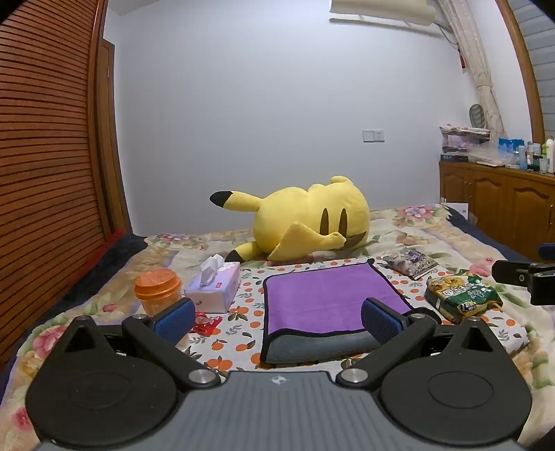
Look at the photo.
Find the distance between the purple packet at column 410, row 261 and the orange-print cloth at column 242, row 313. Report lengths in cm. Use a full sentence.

The orange-print cloth at column 242, row 313 lies at a distance from the purple packet at column 410, row 261 of about 43.6 cm.

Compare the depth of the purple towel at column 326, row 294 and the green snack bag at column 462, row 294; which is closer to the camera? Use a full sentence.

Out of the purple towel at column 326, row 294 and the green snack bag at column 462, row 294, closest to the camera is the green snack bag.

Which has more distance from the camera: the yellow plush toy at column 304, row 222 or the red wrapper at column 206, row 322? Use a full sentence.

Between the red wrapper at column 206, row 322 and the yellow plush toy at column 304, row 222, the greater distance from the camera belongs to the yellow plush toy.

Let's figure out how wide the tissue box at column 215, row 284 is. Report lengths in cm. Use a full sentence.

A gripper closing on the tissue box at column 215, row 284 needs an opening of about 10.4 cm.

